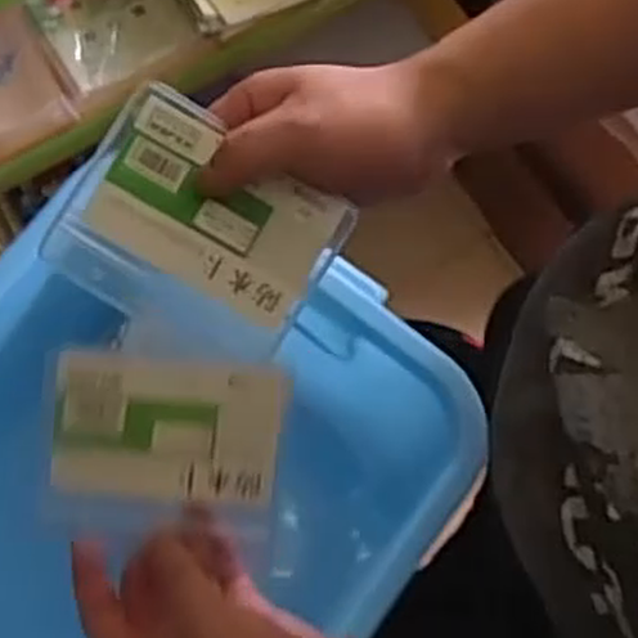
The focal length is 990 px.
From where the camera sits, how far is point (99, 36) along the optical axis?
3.274 ft

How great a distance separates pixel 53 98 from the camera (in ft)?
3.121

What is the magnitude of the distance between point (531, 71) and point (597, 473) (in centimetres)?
17.3

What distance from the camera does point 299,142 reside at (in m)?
0.417

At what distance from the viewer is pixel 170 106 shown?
43.2 centimetres

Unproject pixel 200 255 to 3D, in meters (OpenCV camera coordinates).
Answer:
(-0.054, -0.029, 0.444)

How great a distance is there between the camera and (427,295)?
4.697 feet

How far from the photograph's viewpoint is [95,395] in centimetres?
44.6

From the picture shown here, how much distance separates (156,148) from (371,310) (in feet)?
0.961

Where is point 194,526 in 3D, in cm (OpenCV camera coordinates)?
(-5.9, 9.4, 46.6)

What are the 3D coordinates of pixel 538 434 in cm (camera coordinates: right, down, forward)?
(8.6, 4.5, 42.0)

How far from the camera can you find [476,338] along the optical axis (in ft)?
4.639

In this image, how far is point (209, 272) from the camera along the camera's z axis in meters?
0.445

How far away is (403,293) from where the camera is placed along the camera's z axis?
56.36 inches
